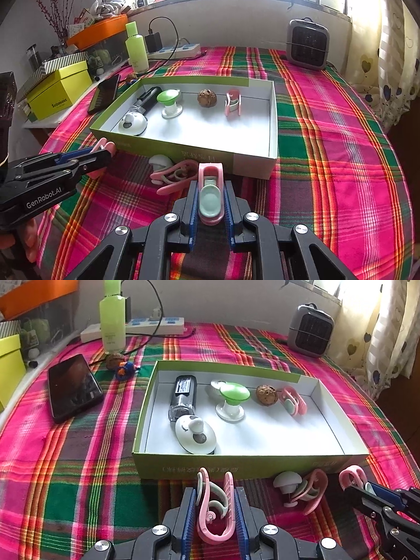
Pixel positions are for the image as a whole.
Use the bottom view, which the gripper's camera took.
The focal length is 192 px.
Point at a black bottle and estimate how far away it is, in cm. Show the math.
Position in the image: (184, 396)
Opposite edges: (171, 398), (195, 399)
Span in the image = √((195 − 171)² + (399 − 398)²) = 24 px
Actual span ≈ 2.6 cm
Depth = focal length × actual span ÷ span in the image = 192 × 2.6 ÷ 24 = 20.8 cm
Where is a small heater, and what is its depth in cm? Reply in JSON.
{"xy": [311, 330], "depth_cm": 37.6}
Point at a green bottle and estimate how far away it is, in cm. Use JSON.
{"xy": [113, 313], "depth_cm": 24.1}
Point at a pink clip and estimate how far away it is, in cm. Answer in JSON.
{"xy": [292, 400], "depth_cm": 23.6}
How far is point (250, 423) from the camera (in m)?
0.217
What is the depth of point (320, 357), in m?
0.436
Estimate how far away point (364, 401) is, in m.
0.336
